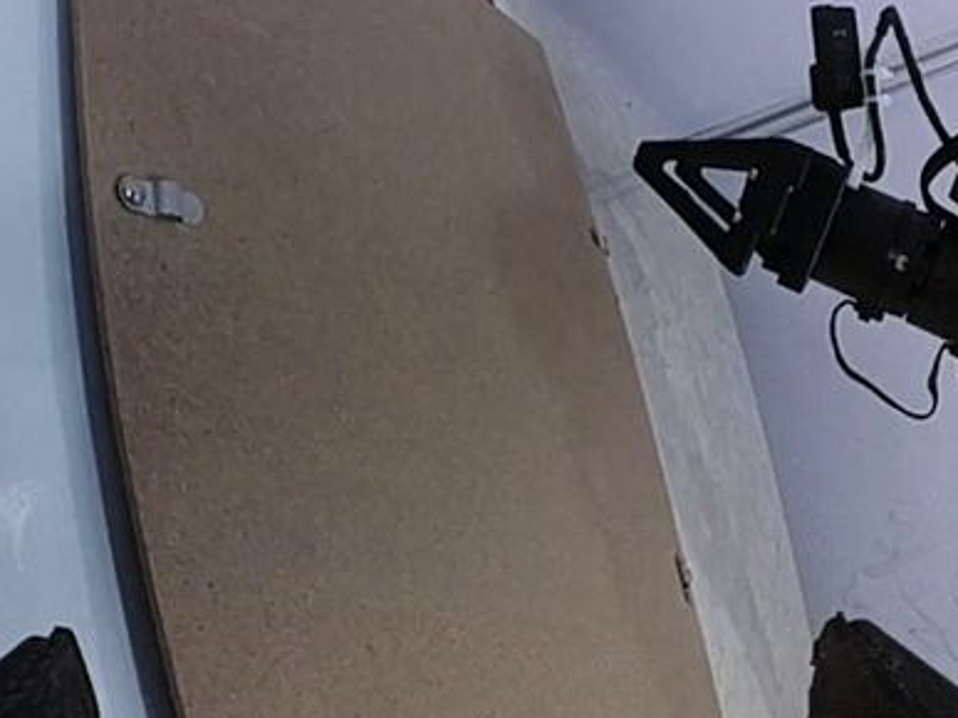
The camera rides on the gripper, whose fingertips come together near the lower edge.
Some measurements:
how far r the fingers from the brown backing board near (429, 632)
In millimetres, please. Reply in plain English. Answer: roughly 117 millimeters
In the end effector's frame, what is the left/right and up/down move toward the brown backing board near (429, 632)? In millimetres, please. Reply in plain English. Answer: You'd move 2 millimeters left and 86 millimeters down.
